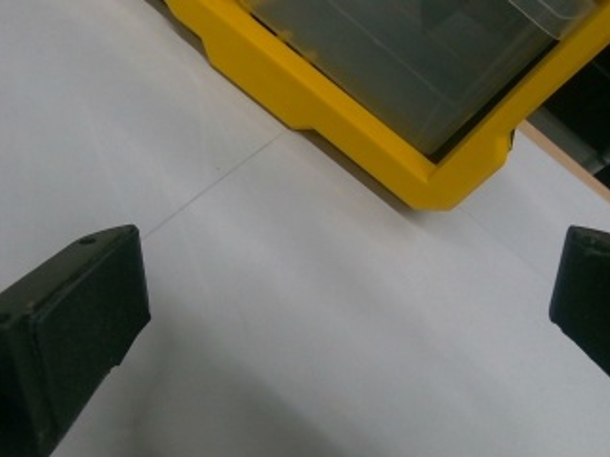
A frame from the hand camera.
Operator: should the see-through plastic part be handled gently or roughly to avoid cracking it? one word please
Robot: gently
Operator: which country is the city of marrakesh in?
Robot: morocco
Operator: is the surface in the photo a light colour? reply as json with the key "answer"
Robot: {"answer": "yes"}
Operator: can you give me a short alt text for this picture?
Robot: a yellow-framed case with a clear panel sits on a pale surface, with two dark gripper fingers in view.
Operator: Looking at this photo, is pixel <225, 149> farther from the camera than pixel <216, 235>?
Robot: yes
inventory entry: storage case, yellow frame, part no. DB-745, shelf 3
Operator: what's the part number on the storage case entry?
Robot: DB-745
Operator: pixel <570, 252> or the organizer at pixel <443, 162> nearer to camera
Robot: pixel <570, 252>
